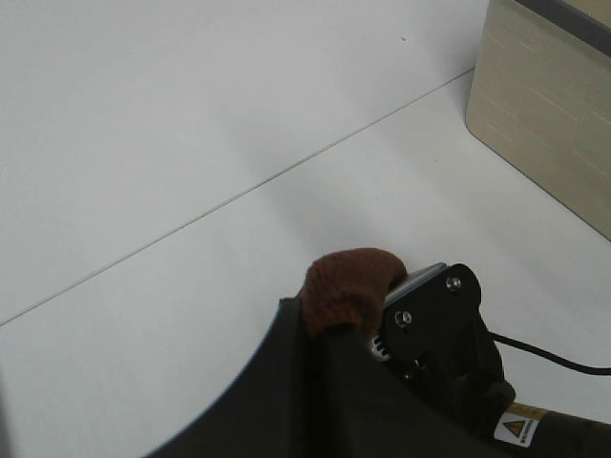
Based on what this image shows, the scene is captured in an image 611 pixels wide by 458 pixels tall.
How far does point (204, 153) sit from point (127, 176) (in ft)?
0.32

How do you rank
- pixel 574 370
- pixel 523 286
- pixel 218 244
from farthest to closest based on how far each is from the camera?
pixel 218 244, pixel 523 286, pixel 574 370

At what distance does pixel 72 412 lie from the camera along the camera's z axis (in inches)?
17.74

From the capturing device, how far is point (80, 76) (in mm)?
673

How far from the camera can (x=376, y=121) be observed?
588 millimetres

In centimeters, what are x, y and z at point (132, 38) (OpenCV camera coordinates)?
(-25.3, -25.1, 70.3)

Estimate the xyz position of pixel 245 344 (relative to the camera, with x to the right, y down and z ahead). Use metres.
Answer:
(-0.057, 0.135, 0.466)

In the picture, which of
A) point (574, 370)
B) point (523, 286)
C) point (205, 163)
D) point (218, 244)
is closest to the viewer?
point (574, 370)

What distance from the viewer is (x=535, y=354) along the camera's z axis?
17.19 inches

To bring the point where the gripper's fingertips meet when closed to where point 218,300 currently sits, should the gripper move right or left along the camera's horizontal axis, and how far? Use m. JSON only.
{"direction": "left", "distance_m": 0.089}

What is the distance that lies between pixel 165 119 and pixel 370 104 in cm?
26.7

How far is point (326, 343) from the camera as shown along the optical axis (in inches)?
3.65

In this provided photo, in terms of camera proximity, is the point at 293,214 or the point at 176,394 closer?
the point at 176,394

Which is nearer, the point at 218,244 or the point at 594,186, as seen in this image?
the point at 594,186

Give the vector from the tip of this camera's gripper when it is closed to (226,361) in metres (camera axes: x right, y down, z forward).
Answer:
(-0.075, 0.117, 0.339)

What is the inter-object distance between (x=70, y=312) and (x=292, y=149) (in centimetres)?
30.5

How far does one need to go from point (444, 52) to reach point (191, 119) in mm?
346

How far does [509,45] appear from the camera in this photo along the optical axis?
1.416 feet

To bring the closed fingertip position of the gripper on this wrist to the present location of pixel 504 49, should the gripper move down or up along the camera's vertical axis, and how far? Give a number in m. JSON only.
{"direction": "up", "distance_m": 0.179}

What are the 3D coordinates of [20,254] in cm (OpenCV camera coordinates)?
(-32.1, 5.2, 54.0)

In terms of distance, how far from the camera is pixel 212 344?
1.539 feet

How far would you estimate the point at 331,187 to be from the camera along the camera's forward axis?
545 millimetres

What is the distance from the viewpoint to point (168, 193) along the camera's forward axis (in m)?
0.56

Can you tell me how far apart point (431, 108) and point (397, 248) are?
0.20 m

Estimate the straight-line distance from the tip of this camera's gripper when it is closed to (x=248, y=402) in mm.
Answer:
48

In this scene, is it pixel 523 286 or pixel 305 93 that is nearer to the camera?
pixel 523 286

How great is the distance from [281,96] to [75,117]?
0.28m
